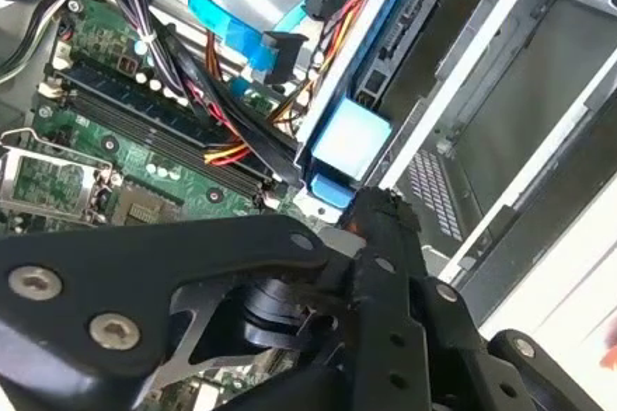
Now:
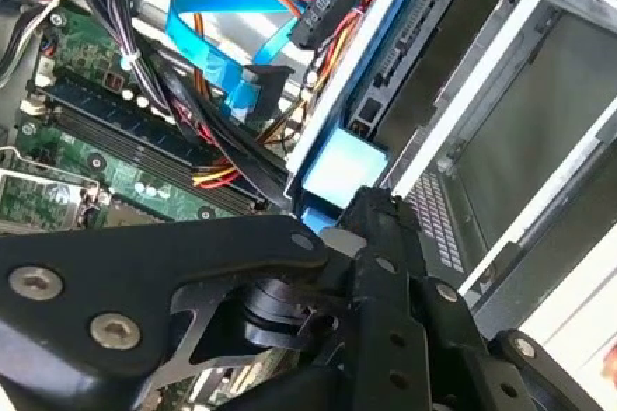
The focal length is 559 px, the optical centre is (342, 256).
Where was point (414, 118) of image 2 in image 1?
[415, 90]
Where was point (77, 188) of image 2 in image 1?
[91, 169]
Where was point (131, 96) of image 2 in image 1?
[144, 79]
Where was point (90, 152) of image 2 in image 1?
[104, 134]
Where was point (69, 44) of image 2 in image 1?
[85, 29]
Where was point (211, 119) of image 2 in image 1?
[222, 99]
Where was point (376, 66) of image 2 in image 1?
[380, 42]
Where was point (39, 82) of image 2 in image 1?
[57, 65]
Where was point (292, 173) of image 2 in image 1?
[301, 144]
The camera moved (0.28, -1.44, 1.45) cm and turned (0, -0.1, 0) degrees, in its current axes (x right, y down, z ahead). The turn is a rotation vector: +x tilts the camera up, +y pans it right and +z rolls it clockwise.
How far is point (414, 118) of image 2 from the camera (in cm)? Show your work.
Same point in image 1: (415, 90)
Lens distortion: small
Without the rotation = (415, 90) rotated by (0, 0.1, 0) degrees = (416, 90)
Disparity in y = 90 − 118 = -28 px
Pixels from centre = 90 − 256 = -166 px
Depth = (focal length × move down − pixels from centre × move ahead) ÷ disparity = (559 × (-1.44) − (-166) × 1.45) ÷ (-28) = (-804.96 − (-240.7)) ÷ (-28) = -564.26 ÷ (-28) = 20.2 cm
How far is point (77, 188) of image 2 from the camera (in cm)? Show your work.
Same point in image 1: (91, 169)
Lens distortion: small
Without the rotation = (91, 169) rotated by (0, 0.1, 0) degrees = (92, 169)
Disparity in y = 169 − 188 = -19 px
Pixels from centre = 169 − 256 = -87 px
Depth = (focal length × move down − pixels from centre × move ahead) ÷ disparity = (559 × (-1.44) − (-87) × 1.45) ÷ (-19) = (-804.96 − (-126.15)) ÷ (-19) = -678.81 ÷ (-19) = 35.7 cm
